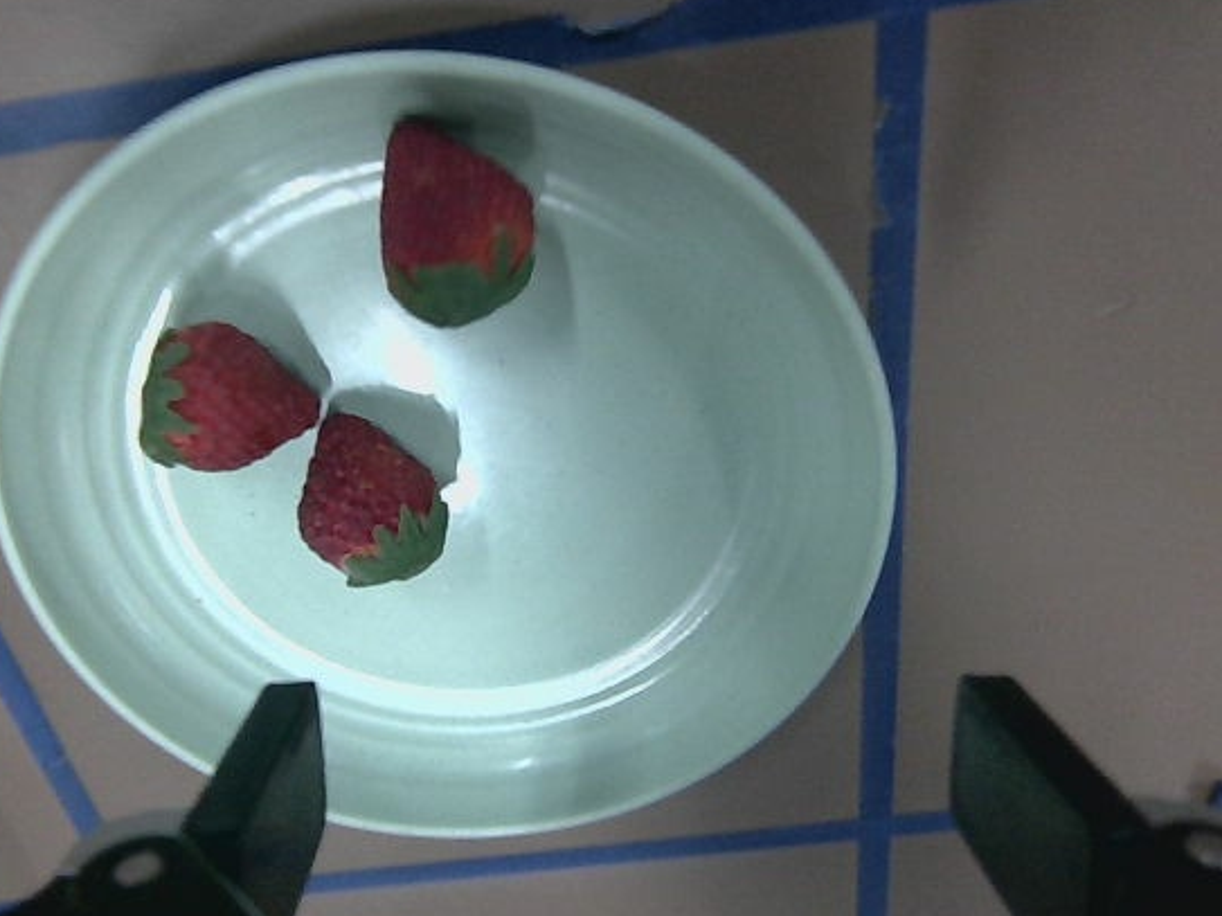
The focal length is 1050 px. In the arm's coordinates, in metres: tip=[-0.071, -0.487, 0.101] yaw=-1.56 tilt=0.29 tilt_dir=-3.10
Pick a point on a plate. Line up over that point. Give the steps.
Plate: at (660, 435)
Where the gripper would land: (614, 433)
Gap right in the image ~ 0.010 m
Gap up in the image ~ 0.000 m
Image right, in the arm's axes = (cos(yaw), sin(yaw)) = (cos(-1.56), sin(-1.56)) = (0.011, -1.000)
Image up, in the arm's axes = (-sin(yaw), cos(yaw)) = (1.000, 0.011)
Move = gap right * image right + gap up * image up = 0.010 * (0.011, -1.000) + 0.000 * (1.000, 0.011) = (0.000, -0.010) m
Target = tip + move = (-0.071, -0.487) + (0.000, -0.010) = (-0.071, -0.497) m
Distance to move = sqrt(0.000**2 + (-0.010)**2) = 0.010 m
Already lined up (within 0.02 m)? 0.010 < 0.02, so yes
